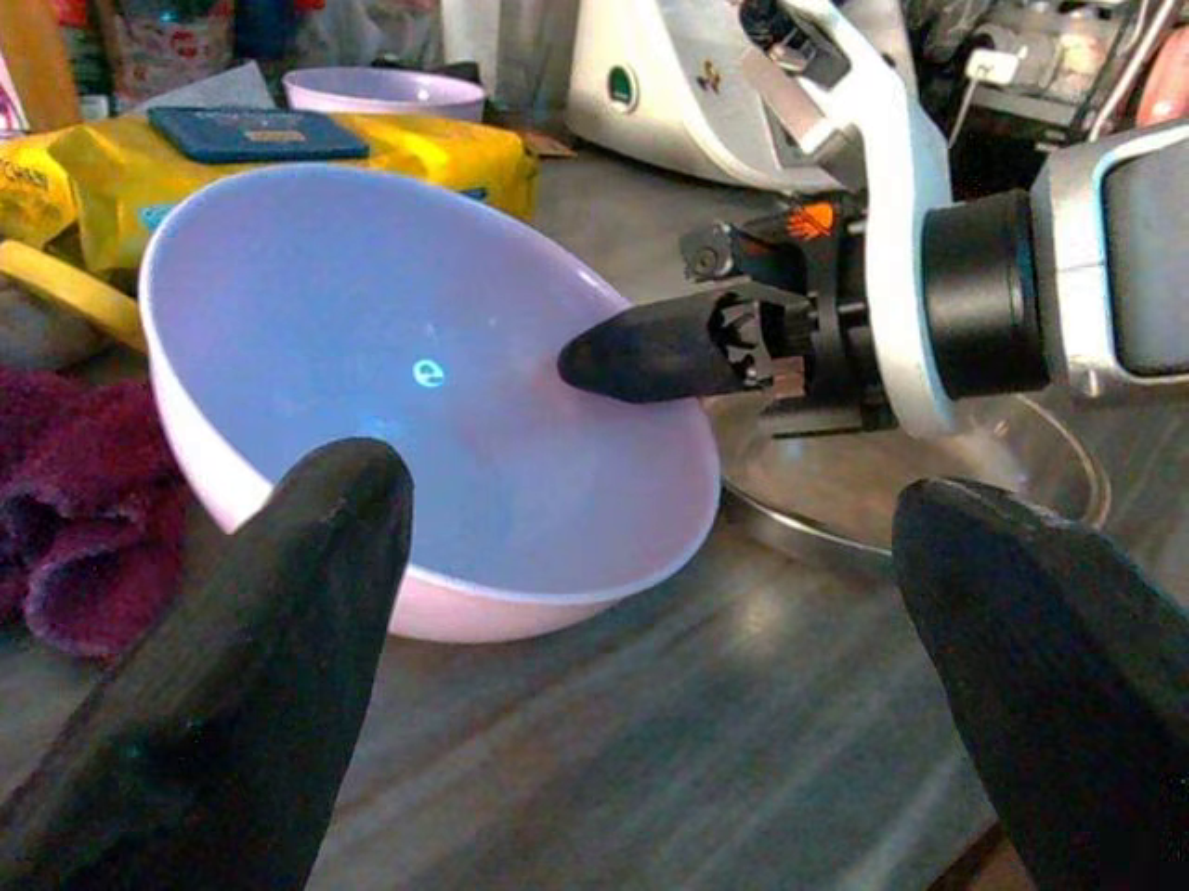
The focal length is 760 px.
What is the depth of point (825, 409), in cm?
19.3
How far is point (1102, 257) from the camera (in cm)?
15.1
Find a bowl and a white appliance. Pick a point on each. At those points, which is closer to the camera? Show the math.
Bowl: at (324, 301), depth ≈ 21.6 cm
White appliance: at (662, 93), depth ≈ 58.2 cm
Depths: 21.6 < 58.2
Answer: bowl
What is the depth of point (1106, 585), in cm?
6.9
